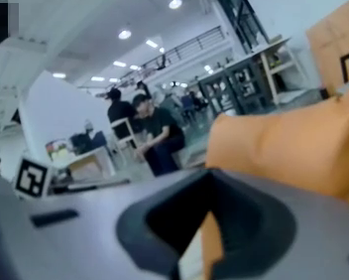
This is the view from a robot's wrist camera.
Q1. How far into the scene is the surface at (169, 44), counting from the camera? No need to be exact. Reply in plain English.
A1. The depth at the surface at (169, 44) is 6.3 m.

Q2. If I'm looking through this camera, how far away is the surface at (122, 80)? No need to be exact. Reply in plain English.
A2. The surface at (122, 80) is at a depth of 7.1 m.

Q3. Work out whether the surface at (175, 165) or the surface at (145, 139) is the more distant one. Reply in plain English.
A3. Checking the surface at (175, 165) against the surface at (145, 139), the farther from the camera turns out to be the surface at (145, 139).

